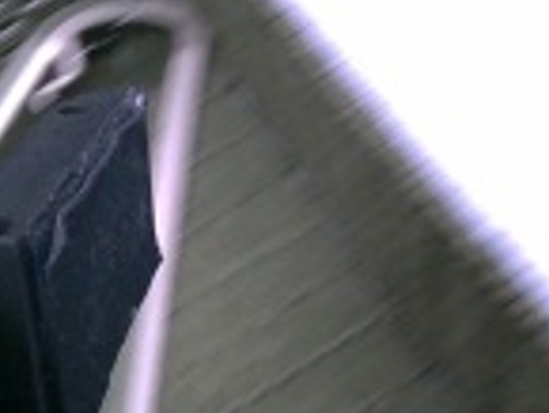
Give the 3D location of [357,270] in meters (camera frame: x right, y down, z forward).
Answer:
(0.031, 0.023, 0.300)

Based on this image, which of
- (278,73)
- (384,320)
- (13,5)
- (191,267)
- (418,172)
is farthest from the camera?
(13,5)

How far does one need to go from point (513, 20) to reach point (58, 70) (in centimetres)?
20.4

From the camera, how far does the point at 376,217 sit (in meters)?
0.245

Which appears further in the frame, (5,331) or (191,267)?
(191,267)

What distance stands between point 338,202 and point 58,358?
8.57 inches

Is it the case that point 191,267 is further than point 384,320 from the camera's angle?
Yes

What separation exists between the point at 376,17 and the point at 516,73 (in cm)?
7.2

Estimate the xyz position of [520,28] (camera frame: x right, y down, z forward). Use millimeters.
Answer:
(108, -78, 347)

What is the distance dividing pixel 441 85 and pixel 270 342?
0.130 meters

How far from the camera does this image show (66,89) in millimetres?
374

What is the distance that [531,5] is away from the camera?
353mm

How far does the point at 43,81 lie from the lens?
372mm

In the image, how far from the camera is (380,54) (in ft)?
1.167

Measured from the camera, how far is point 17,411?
81 mm

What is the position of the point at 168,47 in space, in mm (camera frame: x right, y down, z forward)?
(-48, -73, 375)

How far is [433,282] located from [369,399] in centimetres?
7.0

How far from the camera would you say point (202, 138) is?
13.69 inches

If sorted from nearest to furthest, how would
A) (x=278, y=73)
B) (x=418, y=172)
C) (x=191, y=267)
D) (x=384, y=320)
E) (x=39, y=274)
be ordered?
(x=39, y=274)
(x=418, y=172)
(x=278, y=73)
(x=384, y=320)
(x=191, y=267)

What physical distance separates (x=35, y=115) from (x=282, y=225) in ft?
0.430

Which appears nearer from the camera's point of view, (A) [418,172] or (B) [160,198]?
(A) [418,172]

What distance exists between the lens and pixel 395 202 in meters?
0.212

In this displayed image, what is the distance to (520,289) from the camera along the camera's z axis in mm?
167
